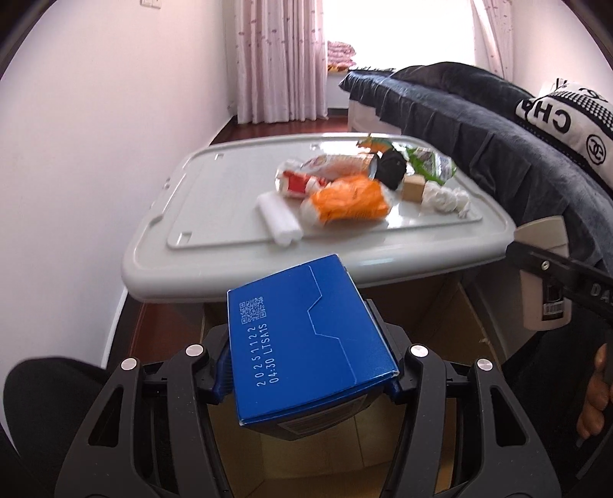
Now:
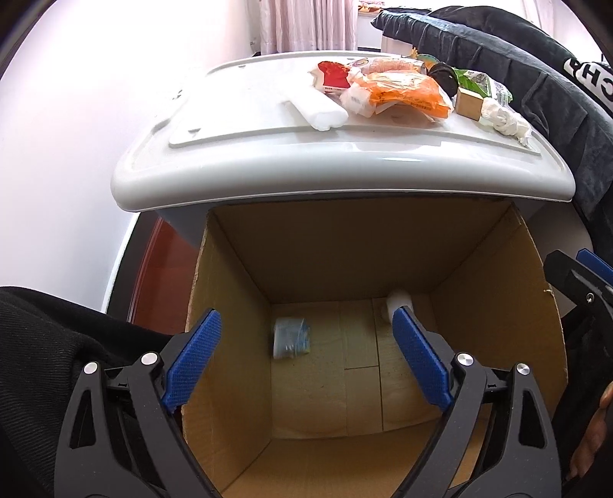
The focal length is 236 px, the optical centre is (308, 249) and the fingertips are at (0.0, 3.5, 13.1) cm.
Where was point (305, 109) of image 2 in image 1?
[272, 226]
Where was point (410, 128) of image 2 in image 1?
[357, 230]
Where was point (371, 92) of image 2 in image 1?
[321, 212]
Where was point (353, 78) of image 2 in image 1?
[310, 190]
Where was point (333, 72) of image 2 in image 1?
[295, 180]
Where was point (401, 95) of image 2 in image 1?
[344, 211]
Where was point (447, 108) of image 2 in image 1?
[387, 208]
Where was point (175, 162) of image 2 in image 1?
[177, 267]
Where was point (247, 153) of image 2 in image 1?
[232, 267]
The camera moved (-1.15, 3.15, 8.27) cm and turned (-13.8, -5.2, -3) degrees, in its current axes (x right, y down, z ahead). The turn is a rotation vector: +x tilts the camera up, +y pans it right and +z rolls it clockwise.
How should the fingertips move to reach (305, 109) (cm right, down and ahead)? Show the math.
Match in image 1: (272, 226)
Lens distortion: too large to triangulate
Estimated depth ≈ 18.6 cm
Right of the camera ≈ -0.2 cm
Down from the camera ≈ -12.7 cm
Offset = (right, down, depth) - fingertips = (-0.2, -12.7, 18.6) - (0.0, 3.5, 13.1) = (-0.2, -16.2, 5.5) cm
Between the fingers? no
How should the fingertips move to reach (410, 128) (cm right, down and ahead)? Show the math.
Match in image 1: (357, 230)
Lens distortion: too large to triangulate
Estimated depth ≈ 19.8 cm
Right of the camera ≈ 10.2 cm
Down from the camera ≈ -12.2 cm
Offset = (right, down, depth) - fingertips = (10.2, -12.2, 19.8) - (0.0, 3.5, 13.1) = (10.2, -15.7, 6.7) cm
Between the fingers? no
